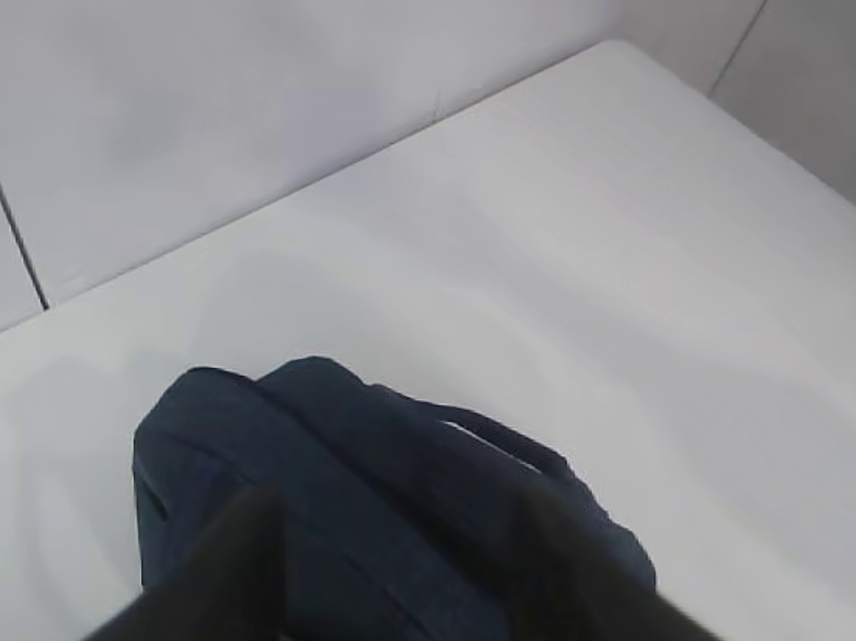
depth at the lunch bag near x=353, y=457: 31.7cm
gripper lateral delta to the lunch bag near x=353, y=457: Left by 1.5cm
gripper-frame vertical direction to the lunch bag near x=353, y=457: Down
